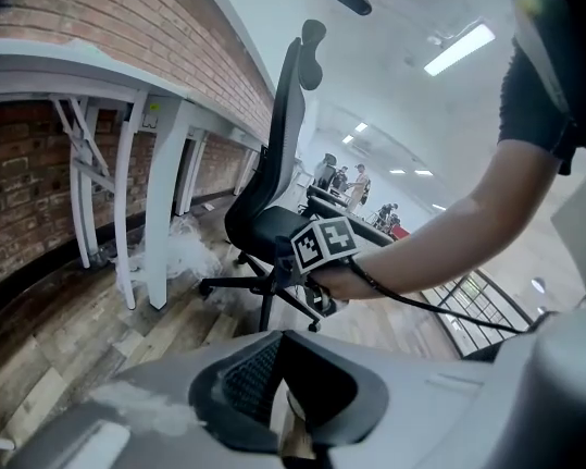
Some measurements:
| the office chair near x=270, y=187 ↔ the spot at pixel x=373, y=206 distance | 554 centimetres |
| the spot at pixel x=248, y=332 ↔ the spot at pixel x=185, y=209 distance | 110 centimetres |
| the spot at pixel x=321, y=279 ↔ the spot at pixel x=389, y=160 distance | 580 centimetres |
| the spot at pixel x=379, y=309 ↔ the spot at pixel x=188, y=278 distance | 162 centimetres |
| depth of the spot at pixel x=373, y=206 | 521 centimetres |
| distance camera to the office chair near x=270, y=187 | 45 centimetres |
